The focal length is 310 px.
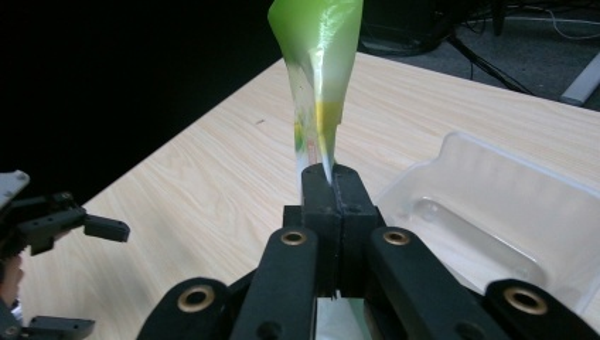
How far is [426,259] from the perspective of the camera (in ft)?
0.209

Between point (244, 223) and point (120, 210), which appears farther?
point (120, 210)

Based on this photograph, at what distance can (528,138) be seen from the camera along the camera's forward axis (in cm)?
33.7

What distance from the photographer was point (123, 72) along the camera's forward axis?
1.902ft

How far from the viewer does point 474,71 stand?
4.534 ft

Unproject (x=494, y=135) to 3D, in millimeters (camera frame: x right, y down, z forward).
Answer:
(224, -39, 351)

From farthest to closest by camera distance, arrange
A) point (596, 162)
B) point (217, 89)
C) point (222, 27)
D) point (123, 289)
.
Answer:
point (217, 89), point (222, 27), point (123, 289), point (596, 162)

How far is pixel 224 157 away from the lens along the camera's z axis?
1.449 feet

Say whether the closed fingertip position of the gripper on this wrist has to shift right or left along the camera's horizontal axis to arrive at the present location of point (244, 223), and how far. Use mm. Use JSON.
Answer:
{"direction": "left", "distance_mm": 74}

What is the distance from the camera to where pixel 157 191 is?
1.418ft

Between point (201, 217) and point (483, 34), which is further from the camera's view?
point (483, 34)

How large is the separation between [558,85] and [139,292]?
5.040 feet

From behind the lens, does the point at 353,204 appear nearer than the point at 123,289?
Yes

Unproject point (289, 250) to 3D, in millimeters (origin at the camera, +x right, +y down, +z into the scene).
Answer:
(-2, 18, 68)

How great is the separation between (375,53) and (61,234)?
1.651m

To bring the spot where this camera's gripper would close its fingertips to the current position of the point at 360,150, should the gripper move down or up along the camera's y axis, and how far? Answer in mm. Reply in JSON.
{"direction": "up", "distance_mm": 30}

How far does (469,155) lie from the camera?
25.0 cm

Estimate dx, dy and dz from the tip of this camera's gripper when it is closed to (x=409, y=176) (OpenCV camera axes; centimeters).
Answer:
(9.4, 0.0, 17.6)

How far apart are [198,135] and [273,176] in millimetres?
174

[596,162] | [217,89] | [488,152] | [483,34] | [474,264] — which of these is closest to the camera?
[488,152]

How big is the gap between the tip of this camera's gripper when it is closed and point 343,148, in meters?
0.291

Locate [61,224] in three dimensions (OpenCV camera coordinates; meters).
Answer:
(-0.213, 0.049, 0.273)

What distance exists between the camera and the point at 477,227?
28.6 centimetres

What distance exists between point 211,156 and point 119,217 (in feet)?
0.487

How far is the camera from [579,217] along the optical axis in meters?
0.204

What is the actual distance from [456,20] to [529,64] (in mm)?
429

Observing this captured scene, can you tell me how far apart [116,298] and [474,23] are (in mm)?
1908
